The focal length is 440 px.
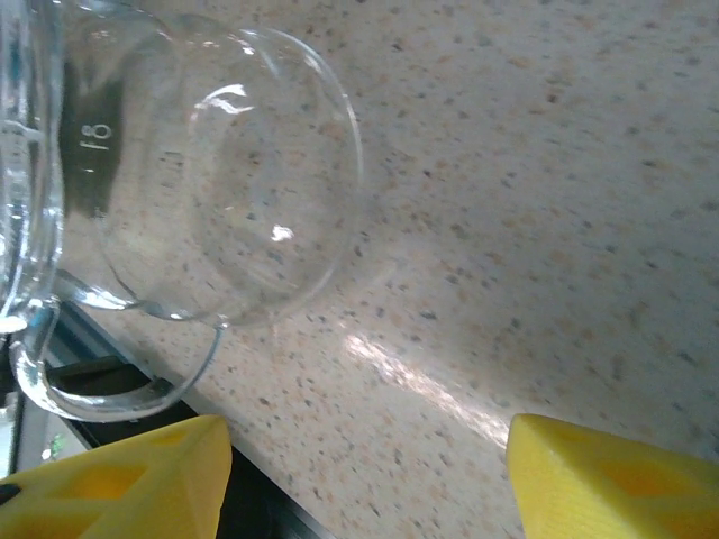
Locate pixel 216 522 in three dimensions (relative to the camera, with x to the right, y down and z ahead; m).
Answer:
(-0.029, 0.050, 0.087)

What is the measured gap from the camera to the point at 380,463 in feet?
0.505

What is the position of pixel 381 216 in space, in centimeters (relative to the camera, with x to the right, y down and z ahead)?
(0.7, -2.0, 14.9)

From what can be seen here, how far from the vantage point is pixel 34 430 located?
9.04 inches

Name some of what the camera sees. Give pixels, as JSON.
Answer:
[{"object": "glass carafe", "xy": [214, 191]}]

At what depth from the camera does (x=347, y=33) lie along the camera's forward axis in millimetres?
153

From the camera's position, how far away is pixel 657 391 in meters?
0.108

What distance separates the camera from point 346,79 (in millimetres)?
154

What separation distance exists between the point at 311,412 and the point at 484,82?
0.426 ft

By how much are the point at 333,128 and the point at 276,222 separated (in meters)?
0.043

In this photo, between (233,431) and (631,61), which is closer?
(631,61)

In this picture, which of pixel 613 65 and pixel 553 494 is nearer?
pixel 553 494

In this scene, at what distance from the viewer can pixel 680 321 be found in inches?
4.14

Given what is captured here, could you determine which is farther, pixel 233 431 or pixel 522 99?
pixel 233 431

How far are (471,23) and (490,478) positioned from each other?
5.39 inches

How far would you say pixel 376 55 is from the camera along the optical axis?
0.483 feet

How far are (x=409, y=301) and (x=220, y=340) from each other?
0.097m

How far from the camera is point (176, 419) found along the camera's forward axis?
20.3cm
